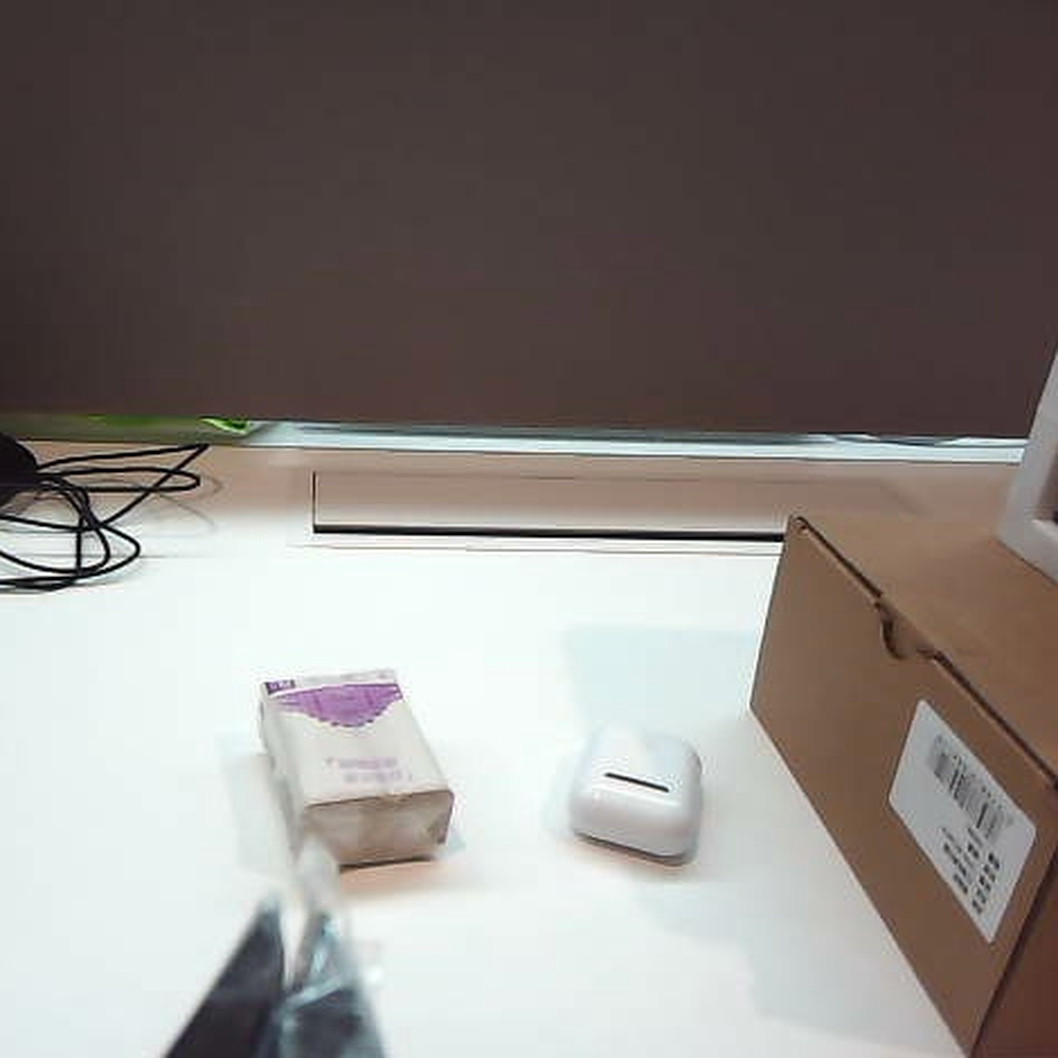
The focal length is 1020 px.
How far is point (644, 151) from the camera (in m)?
0.602
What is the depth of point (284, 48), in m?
0.568
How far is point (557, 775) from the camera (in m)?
0.396
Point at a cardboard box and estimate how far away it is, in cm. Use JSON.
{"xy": [917, 766], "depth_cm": 31.9}
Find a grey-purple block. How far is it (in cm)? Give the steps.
Location: (352, 761)
Opposite edges: (284, 790), (429, 745)
Size in the image = sqrt((429 - 284)^2 + (790 - 745)^2) = 152 px
Physical size: about 5.3 cm
Distance from the camera = focal length * physical size / size in the image = 1020 * 5.3 / 152 = 35.6 cm
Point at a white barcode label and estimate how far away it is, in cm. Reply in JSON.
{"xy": [962, 822], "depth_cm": 29.7}
